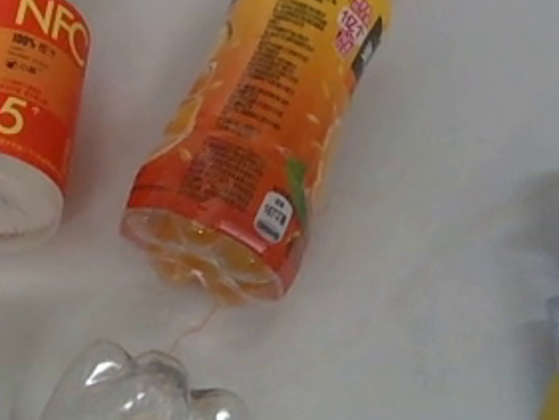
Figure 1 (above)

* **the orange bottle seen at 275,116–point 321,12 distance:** 4.7 centimetres
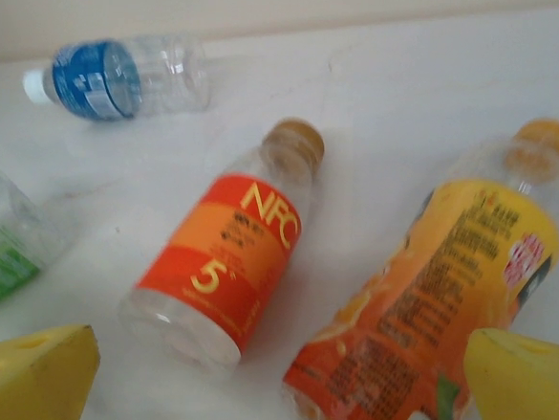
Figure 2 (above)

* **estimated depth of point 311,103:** 32.3 centimetres
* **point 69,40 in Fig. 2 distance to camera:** 44.0 centimetres
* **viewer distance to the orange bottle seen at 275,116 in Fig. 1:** 26.3 centimetres
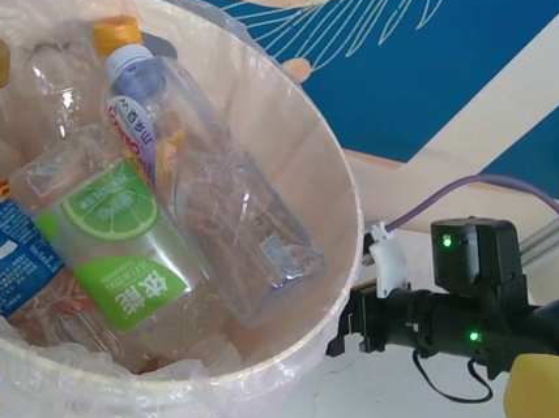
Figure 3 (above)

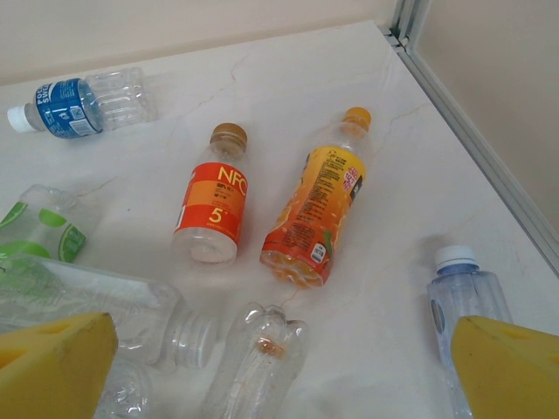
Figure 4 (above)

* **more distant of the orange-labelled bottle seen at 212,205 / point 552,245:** Point 552,245
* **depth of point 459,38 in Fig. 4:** 47.8 centimetres
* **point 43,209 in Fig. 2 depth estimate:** 28.3 centimetres
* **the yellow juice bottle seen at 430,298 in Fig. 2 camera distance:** 13.9 centimetres
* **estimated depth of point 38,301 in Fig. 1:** 28.7 centimetres
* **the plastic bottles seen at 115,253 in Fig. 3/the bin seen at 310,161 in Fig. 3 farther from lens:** The bin
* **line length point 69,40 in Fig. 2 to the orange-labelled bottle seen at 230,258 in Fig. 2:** 42.0 centimetres
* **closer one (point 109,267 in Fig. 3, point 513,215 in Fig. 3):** Point 109,267 in Fig. 3
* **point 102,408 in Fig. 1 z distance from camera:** 23.2 centimetres
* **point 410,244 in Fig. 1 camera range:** 31.6 centimetres
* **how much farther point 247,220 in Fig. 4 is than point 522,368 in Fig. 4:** 29.4 centimetres
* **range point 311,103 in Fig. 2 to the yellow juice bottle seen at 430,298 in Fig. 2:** 22.4 centimetres
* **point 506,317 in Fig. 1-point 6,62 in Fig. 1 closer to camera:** Point 6,62 in Fig. 1
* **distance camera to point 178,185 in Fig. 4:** 38.8 centimetres
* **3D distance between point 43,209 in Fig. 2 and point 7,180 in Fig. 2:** 5.8 centimetres
